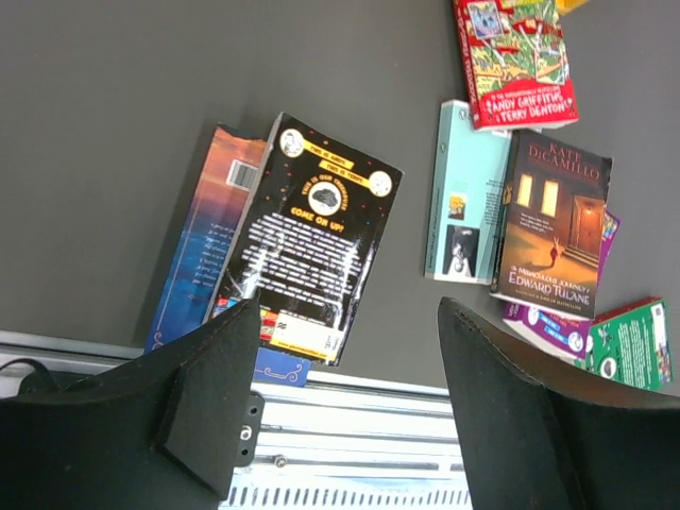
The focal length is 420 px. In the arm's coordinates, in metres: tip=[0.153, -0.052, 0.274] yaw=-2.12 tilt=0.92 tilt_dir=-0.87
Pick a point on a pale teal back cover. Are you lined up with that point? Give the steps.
Pale teal back cover: pixel (475, 156)
Spot straight below the gripper: (250, 274)
Offset right in the image ≈ 0.252 m
Offset up in the image ≈ 0.125 m
Image right, in the arm's axes = (cos(yaw), sin(yaw)) = (cos(-2.12), sin(-2.12)) = (-0.522, -0.853)
Image up, in the arm's axes = (-sin(yaw), cos(yaw)) = (0.853, -0.522)
Move = offset right × image right + offset up × image up = 0.252 × (-0.522, -0.853) + 0.125 × (0.853, -0.522) = (-0.025, -0.280) m
Goal = tip + move = (0.153, -0.052) + (-0.025, -0.280) = (0.128, -0.332) m
Length of the move = √((-0.025)² + (-0.280)²) = 0.281 m
Lined up (within 0.02 m)? 0.281 ≥ 0.02, so no
